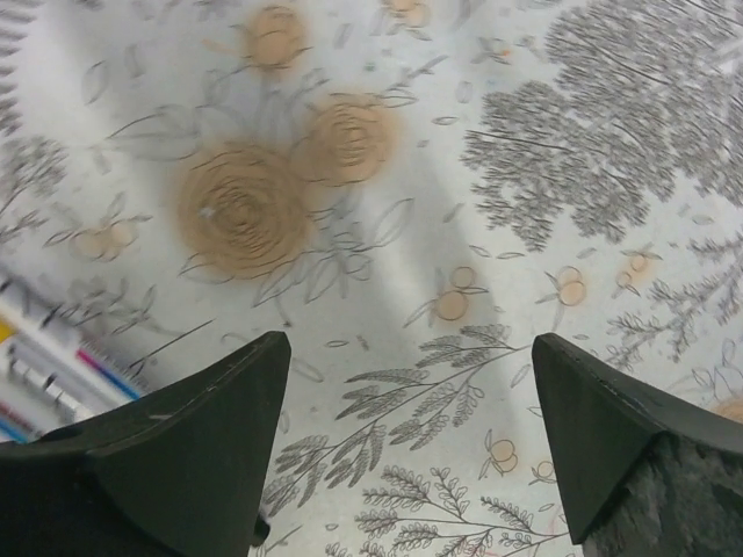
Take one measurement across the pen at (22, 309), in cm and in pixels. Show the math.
Real size ≈ 1.0 cm
Edge pixels: (12, 325), (33, 295)
Apparent size = √((33 - 12)² + (325 - 295)²) = 37 px
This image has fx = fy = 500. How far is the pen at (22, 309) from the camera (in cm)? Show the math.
Depth = focal length · real size / apparent size = 500 · 1.0 / 37 = 13.5 cm
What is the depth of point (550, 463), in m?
0.20
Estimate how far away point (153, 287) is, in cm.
16.0
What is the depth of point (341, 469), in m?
0.18
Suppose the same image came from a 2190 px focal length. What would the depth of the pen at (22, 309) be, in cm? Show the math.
Depth = focal length · real size / apparent size = 2190 · 1.0 / 37 = 59.2 cm
